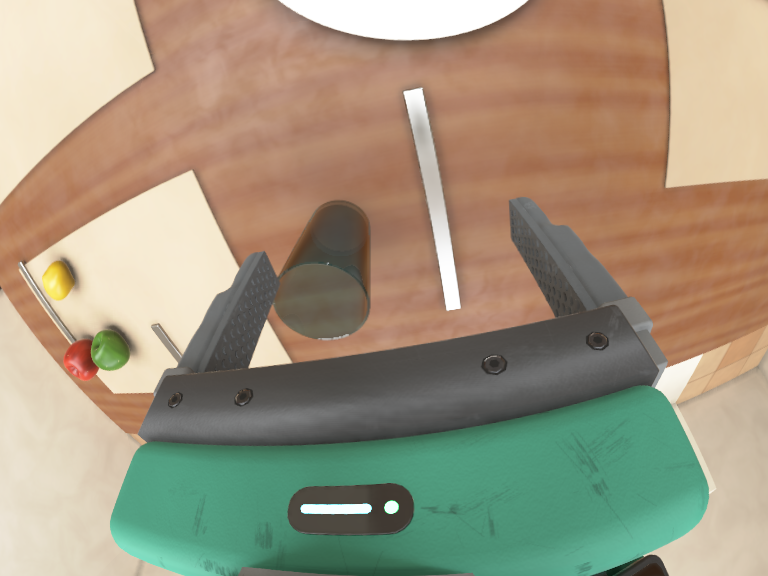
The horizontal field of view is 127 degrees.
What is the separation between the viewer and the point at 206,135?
27.4cm

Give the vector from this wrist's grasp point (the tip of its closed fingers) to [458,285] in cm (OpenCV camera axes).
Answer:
(8.1, 1.7, 22.3)

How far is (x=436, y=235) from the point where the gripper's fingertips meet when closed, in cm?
18.9

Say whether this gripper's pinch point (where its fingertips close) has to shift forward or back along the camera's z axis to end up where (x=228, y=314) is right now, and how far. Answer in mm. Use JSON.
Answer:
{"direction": "back", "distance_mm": 34}

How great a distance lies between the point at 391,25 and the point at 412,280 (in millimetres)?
251

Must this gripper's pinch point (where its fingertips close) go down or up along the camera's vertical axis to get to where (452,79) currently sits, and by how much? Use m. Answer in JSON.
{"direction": "up", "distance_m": 0.154}

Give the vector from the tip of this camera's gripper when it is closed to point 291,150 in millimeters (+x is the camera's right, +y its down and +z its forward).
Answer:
(-85, -104, 136)

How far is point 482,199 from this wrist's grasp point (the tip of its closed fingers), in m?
0.198

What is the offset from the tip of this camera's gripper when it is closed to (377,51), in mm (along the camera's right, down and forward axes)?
(-6, -173, 85)

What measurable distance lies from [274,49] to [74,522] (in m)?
3.132

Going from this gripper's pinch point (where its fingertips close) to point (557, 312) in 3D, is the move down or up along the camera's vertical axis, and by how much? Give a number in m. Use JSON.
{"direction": "down", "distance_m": 0.028}

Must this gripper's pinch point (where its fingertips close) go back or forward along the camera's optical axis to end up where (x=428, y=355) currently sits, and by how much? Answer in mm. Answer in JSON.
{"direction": "back", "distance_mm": 87}

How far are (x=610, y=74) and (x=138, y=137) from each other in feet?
1.526

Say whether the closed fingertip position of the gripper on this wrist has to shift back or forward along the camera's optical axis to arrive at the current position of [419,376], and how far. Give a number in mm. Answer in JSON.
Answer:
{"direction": "back", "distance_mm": 91}

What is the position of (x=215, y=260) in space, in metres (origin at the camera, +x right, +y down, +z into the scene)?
(-0.187, -0.031, 0.352)

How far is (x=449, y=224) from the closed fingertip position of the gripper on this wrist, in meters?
0.195

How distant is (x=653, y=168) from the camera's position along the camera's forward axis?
0.279 m

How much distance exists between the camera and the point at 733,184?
0.272 meters

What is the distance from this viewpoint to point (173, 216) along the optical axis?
1.045 feet

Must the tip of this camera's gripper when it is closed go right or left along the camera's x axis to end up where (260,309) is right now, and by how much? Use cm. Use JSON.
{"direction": "left", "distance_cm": 5.3}
